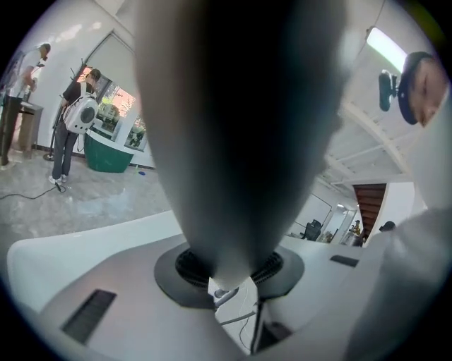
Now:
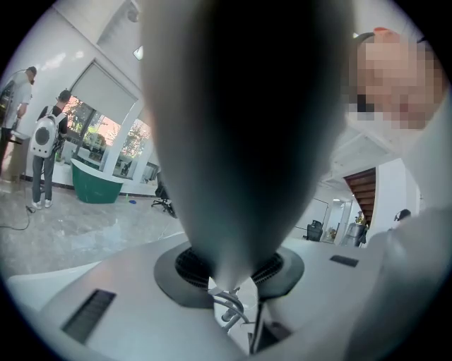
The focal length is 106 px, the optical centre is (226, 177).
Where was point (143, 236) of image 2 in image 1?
[148, 206]
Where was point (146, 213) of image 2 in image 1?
[154, 185]
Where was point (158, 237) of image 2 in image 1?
[163, 209]
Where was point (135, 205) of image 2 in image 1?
[144, 176]
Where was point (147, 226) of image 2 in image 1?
[153, 198]
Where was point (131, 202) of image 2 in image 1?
[140, 173]
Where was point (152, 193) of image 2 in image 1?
hidden
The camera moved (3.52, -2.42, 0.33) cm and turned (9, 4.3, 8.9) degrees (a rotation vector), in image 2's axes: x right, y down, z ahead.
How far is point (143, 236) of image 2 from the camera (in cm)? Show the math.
Same point in image 1: (148, 206)
Lens distortion: too large to triangulate
Depth by eye ≈ 137.2 cm
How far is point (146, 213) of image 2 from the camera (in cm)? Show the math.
Same point in image 1: (154, 185)
Lens distortion: too large to triangulate
Depth by eye ≈ 215.5 cm
